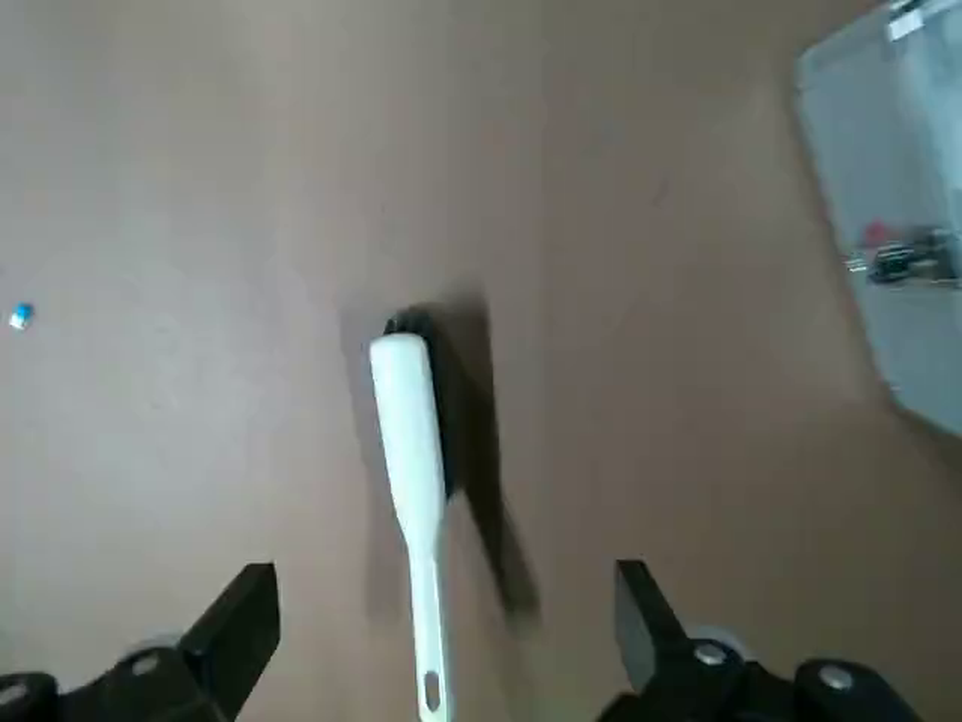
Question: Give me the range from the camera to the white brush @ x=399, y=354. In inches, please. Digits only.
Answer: 14.8

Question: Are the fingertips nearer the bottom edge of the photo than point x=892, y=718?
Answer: no

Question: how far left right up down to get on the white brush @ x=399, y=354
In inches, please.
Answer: 1.8 to the left / 1.4 up

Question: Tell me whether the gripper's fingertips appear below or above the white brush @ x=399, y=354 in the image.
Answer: below

